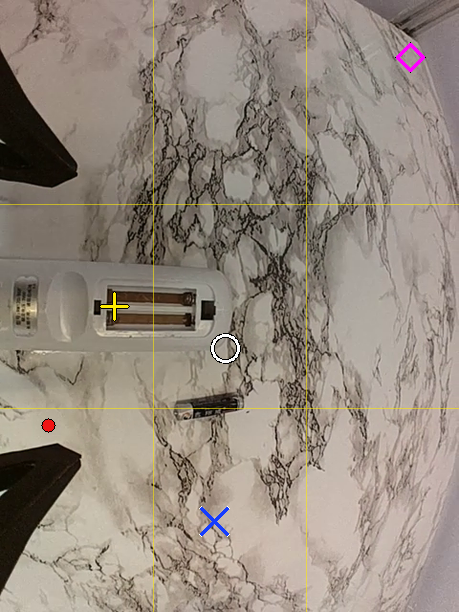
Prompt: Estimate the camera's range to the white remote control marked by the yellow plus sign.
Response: I'd say 15.0 centimeters.

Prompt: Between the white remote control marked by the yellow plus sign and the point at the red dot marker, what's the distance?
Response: About 7.9 centimeters, straight-line.

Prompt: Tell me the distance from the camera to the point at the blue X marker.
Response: It's about 19.8 centimeters away.

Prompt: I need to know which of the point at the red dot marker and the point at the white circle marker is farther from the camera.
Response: The point at the white circle marker is farther.

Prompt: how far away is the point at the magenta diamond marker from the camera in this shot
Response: That's 29.2 centimeters.

